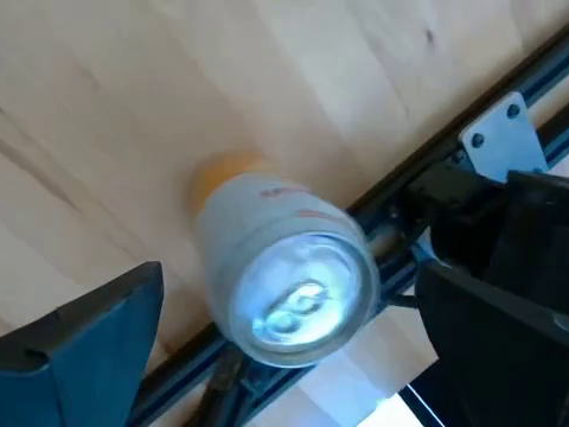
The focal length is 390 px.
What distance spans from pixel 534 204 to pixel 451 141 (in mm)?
98

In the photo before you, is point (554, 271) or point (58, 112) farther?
point (58, 112)

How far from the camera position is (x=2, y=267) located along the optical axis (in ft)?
0.708

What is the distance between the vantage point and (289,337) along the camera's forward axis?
0.470 ft

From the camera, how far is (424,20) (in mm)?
247

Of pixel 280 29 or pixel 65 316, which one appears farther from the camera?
pixel 280 29

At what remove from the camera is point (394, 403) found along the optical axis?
0.355 meters

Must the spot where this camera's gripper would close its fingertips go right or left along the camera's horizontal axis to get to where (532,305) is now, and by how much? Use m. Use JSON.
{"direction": "right", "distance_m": 0.047}

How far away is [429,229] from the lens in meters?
0.271

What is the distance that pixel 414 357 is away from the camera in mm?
344

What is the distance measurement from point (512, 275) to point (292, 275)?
105mm

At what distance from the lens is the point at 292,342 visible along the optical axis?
145 millimetres

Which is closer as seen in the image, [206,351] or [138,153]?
[138,153]

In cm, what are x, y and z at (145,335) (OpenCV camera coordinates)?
(-3.3, 2.8, 8.8)

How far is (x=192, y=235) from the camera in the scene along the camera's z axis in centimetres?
24.5

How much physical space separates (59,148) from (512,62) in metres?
0.300

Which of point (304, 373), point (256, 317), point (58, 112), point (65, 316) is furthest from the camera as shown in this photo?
point (304, 373)

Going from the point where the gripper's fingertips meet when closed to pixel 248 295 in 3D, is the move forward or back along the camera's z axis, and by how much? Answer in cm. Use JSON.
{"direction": "forward", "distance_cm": 2.4}

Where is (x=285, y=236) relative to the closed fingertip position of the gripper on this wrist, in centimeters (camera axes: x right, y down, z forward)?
(-0.4, -1.1, 2.5)

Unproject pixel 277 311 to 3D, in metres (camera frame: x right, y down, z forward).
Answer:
(-0.003, 0.035, 0.139)

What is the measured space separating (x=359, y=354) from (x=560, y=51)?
264 mm

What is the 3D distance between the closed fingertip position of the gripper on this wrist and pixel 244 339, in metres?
0.044

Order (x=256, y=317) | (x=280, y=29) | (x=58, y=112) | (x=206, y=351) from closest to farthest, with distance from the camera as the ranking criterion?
(x=256, y=317)
(x=58, y=112)
(x=280, y=29)
(x=206, y=351)

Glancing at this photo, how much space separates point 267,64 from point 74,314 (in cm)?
19.2

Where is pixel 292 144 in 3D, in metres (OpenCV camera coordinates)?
(0.004, -0.044, 0.247)

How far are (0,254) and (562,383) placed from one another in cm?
25.7

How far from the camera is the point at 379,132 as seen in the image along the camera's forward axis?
10.34 inches
